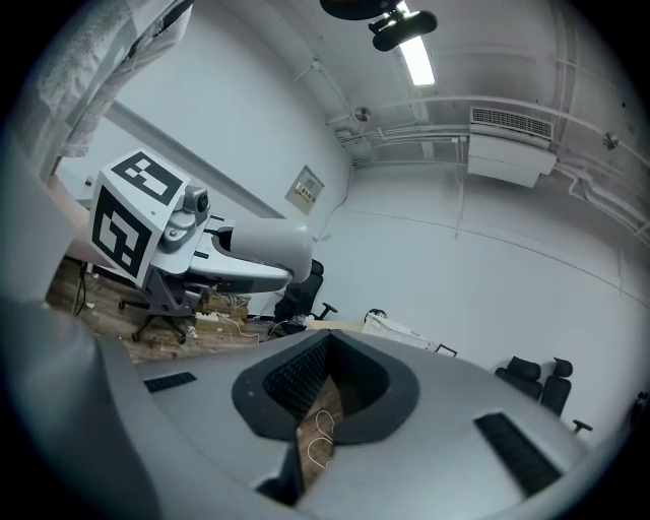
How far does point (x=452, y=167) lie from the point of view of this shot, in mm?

Roughly 1633 millimeters.

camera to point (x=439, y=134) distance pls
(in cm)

It's roughly 130.6 centimeters from the lens.

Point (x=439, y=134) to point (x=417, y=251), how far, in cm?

About 147.5 centimeters.

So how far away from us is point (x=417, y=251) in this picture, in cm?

Roughly 161.0 centimeters.

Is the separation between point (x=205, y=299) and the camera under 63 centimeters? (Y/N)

N

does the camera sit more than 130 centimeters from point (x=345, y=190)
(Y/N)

Y

